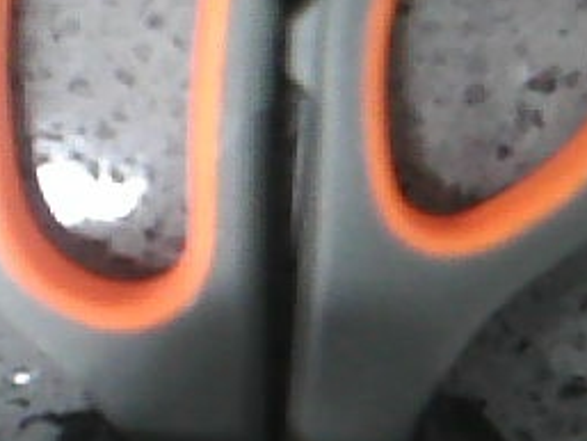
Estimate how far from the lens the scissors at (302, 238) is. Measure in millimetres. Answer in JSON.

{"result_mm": 110}

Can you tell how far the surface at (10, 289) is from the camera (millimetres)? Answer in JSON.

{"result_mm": 108}

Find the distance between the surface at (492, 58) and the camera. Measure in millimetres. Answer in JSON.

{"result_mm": 112}

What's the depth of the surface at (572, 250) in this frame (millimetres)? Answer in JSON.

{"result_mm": 109}

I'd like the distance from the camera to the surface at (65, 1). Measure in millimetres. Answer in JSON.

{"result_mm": 113}

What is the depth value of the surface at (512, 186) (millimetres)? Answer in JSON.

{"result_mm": 110}

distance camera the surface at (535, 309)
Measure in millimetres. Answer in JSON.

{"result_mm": 122}

